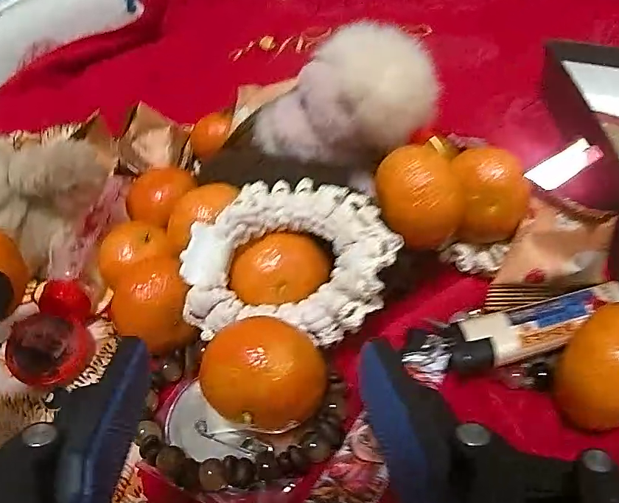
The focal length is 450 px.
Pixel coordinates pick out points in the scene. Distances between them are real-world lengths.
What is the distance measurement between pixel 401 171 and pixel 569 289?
0.080m

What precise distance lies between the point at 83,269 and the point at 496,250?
17.9 centimetres

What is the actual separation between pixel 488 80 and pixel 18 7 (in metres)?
0.485

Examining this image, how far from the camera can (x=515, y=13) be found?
1.257ft

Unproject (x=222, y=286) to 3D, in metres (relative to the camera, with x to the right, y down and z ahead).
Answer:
(-0.031, 0.013, 0.158)

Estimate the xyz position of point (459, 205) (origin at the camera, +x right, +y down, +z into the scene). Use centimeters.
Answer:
(5.3, -1.6, 15.4)

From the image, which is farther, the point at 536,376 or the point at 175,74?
the point at 175,74

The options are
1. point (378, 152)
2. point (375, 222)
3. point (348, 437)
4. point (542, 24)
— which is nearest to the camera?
point (348, 437)

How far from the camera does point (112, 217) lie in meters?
0.214

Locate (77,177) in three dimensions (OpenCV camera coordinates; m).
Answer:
(-0.100, -0.031, 0.176)

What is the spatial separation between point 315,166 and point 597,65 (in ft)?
0.778

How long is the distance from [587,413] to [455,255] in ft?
0.286

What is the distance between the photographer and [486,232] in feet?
0.556

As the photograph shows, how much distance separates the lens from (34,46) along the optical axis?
37.7 centimetres

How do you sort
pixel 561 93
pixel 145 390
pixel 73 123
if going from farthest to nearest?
1. pixel 73 123
2. pixel 561 93
3. pixel 145 390

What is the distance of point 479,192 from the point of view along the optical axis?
6.48 inches

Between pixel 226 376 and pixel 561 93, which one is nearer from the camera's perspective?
pixel 226 376

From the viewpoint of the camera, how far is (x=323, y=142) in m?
0.184

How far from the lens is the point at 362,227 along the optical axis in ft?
0.507

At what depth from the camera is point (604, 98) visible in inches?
9.85

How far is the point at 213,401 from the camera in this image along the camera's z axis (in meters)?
0.119

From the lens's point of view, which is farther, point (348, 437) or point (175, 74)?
point (175, 74)

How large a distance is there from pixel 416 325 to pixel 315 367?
0.060m
